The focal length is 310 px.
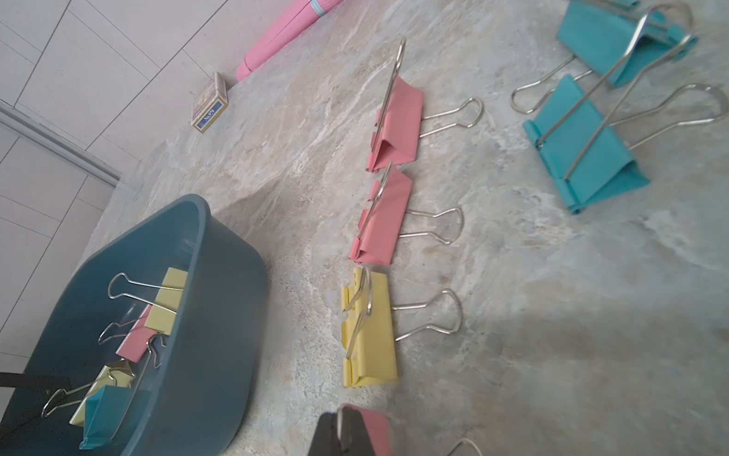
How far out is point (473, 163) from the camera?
178 millimetres

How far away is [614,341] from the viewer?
4.44 inches

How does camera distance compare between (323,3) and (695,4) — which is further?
(323,3)

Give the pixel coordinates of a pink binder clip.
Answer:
(376, 438)

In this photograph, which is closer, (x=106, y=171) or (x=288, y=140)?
(x=288, y=140)

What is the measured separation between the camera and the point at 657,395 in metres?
0.10

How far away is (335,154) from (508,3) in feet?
0.48

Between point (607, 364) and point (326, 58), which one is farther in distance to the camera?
point (326, 58)

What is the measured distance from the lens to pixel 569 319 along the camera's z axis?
12.2cm

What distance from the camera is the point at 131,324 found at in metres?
0.31

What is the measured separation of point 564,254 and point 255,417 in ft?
0.59

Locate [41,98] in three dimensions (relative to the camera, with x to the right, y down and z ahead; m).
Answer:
(-0.607, -0.228, 0.548)

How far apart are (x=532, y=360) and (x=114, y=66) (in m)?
0.67

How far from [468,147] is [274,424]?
0.18 m

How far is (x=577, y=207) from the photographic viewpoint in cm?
13.5

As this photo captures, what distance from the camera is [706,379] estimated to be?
9.9cm

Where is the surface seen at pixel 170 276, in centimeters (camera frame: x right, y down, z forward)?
(-17.0, 4.0, 25.7)

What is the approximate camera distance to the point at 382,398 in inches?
5.63
